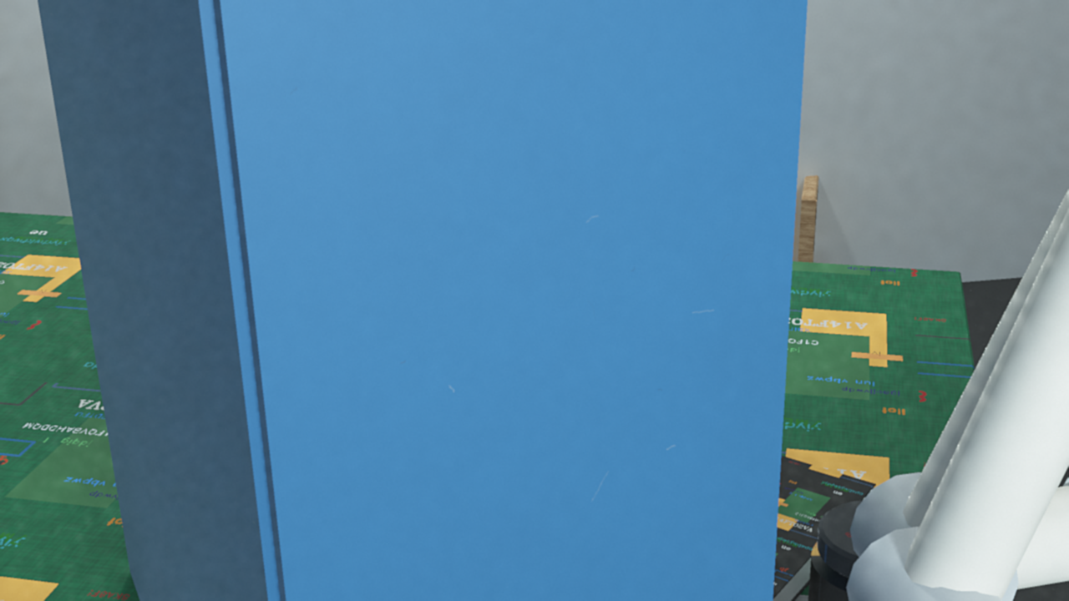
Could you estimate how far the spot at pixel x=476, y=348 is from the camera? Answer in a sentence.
The camera is 39.9cm from the spot at pixel x=476, y=348.
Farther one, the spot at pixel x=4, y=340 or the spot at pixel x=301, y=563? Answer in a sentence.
The spot at pixel x=4, y=340 is the farther one.
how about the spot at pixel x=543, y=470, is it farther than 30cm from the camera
Yes.
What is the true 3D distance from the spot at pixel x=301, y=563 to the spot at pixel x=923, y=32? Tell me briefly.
~305.3cm
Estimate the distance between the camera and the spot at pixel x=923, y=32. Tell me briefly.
Close to 321.4cm.
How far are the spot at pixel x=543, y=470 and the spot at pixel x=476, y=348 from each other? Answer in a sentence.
That's roughly 5.0cm.
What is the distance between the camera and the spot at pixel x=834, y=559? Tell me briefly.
Around 71.7cm.
